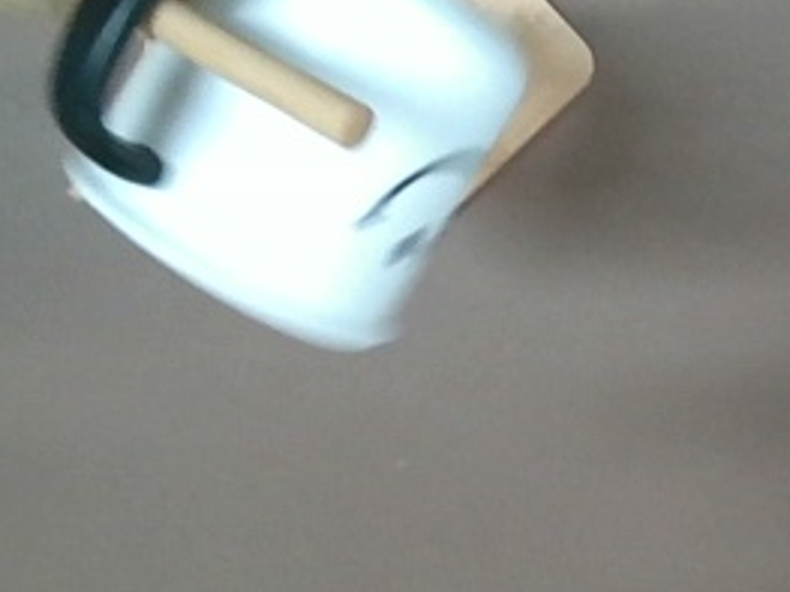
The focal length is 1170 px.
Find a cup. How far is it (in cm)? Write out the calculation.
Pixel: (310, 232)
Edges: (80, 8), (458, 205)
Size in the image = sqrt((458 - 80)^2 + (205 - 8)^2) = 426 px
Real size: about 10.5 cm
Depth = focal length * real size / size in the image = 1170 * 10.5 / 426 = 28.8 cm
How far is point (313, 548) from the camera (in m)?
0.594
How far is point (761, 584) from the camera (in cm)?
57.6
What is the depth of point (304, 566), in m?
0.596
